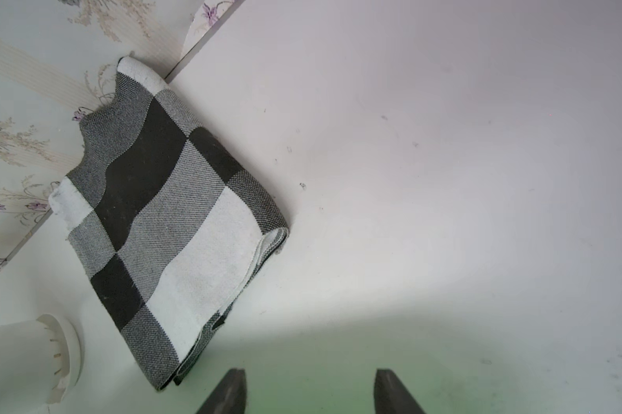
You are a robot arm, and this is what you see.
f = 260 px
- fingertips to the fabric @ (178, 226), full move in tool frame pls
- left 132 millimetres, down 29 millimetres, forward 187 millimetres
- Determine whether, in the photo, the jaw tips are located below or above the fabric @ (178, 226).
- below
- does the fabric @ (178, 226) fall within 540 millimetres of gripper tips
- yes
